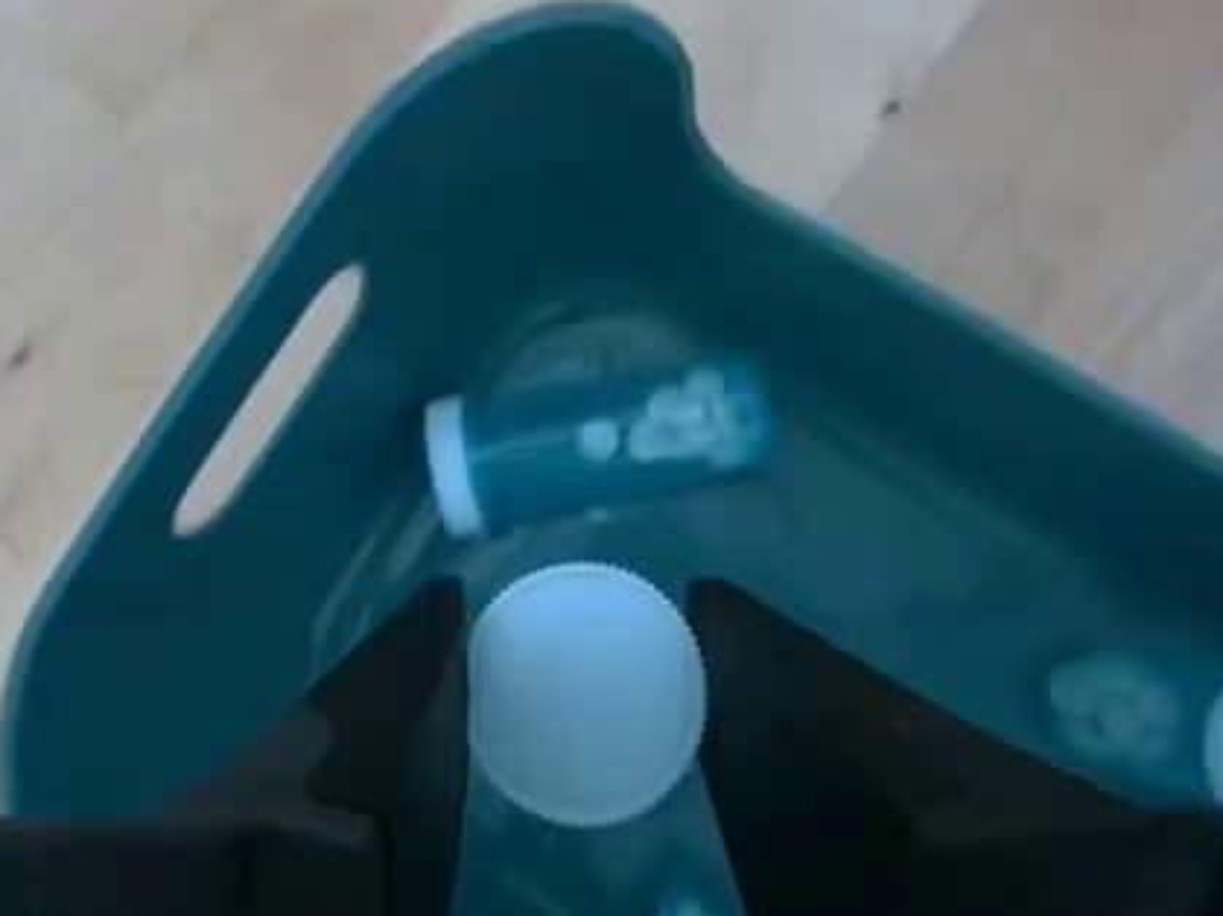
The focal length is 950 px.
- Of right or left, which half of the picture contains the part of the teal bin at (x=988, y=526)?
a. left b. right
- b. right
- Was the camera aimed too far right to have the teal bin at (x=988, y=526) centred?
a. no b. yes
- a. no
